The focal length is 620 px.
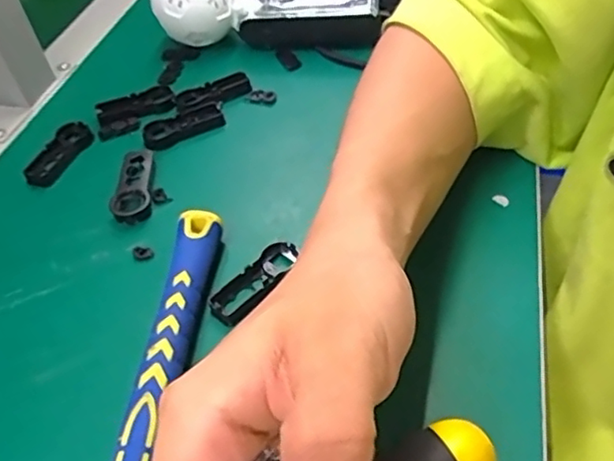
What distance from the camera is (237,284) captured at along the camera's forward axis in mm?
323

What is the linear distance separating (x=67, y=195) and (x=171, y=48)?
0.164 metres

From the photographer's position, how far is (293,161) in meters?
0.393

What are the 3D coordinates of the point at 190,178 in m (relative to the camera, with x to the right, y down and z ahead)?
(-0.072, -0.032, 0.390)

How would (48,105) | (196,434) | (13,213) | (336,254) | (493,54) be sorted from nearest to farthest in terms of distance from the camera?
(196,434) → (336,254) → (493,54) → (13,213) → (48,105)

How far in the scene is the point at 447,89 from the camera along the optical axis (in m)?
0.302

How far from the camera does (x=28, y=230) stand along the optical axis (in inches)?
14.58

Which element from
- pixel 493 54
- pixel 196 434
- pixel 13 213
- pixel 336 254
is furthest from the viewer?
pixel 13 213

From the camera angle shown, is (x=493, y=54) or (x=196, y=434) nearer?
(x=196, y=434)

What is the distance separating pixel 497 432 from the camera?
0.864 ft

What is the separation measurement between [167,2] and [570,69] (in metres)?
0.289

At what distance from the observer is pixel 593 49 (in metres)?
0.299

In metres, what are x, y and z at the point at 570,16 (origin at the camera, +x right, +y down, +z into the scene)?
(0.129, -0.105, 0.292)

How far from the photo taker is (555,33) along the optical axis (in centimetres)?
30.1

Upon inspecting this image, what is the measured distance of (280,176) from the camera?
0.385 metres

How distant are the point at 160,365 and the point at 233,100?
0.717ft

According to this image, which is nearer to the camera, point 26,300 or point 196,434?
point 196,434

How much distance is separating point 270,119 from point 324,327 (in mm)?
282

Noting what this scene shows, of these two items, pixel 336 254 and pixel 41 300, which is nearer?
pixel 336 254

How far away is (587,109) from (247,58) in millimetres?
255

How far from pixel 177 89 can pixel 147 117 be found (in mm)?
35

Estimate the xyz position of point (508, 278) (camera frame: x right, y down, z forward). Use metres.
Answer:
(0.105, 0.025, 0.316)

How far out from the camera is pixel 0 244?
364 mm
